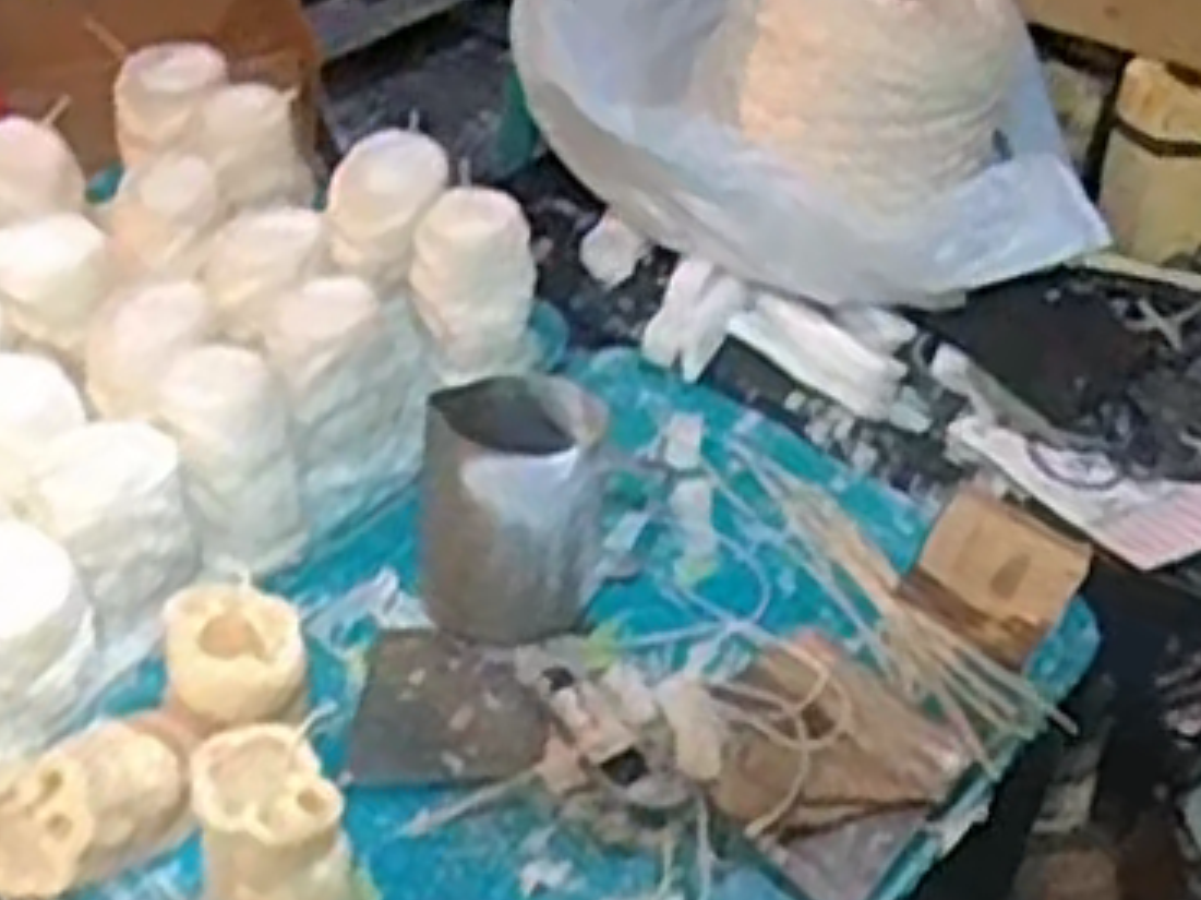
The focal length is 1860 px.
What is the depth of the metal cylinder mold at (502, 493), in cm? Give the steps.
Edges: (509, 376), (509, 645)
True span ≈ 13.5 cm
Apparent span = 645 - 376 = 269 px
Distance = focal length · true span / apparent span = 1860 · 13.5 / 269 = 93.3 cm
